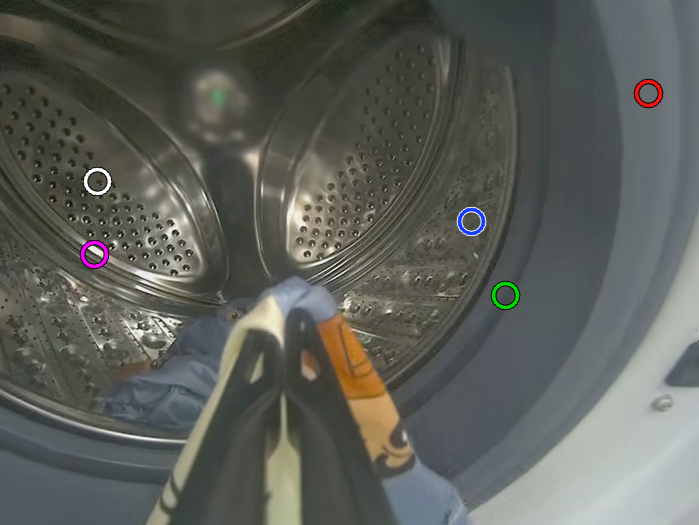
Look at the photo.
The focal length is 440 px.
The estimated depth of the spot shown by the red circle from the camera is 0.12 m.
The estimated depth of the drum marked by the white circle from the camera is 0.45 m.
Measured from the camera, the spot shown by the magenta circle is 0.49 m away.
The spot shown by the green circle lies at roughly 0.21 m from the camera.
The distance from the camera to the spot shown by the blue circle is 0.44 m.
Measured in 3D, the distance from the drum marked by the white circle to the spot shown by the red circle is 0.48 m.
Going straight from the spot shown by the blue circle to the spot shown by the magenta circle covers 0.42 m.
